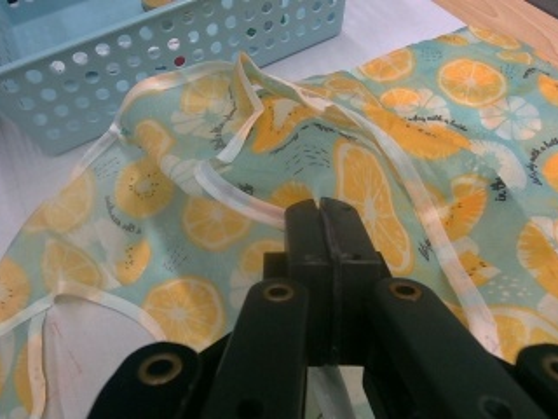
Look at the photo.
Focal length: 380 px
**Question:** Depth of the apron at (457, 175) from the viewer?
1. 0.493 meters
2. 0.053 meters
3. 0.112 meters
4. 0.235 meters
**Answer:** 4

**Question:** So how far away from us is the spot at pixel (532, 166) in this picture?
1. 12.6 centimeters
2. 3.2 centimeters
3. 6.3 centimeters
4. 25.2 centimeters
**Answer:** 4

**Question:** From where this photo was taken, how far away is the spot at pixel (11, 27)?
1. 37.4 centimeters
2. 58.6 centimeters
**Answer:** 1

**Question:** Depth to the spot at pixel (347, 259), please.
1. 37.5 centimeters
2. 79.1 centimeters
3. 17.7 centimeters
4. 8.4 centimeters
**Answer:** 4

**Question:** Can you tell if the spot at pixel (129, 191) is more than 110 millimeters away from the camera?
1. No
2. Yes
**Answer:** 2

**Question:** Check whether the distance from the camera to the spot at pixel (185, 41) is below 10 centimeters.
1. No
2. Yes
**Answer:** 1

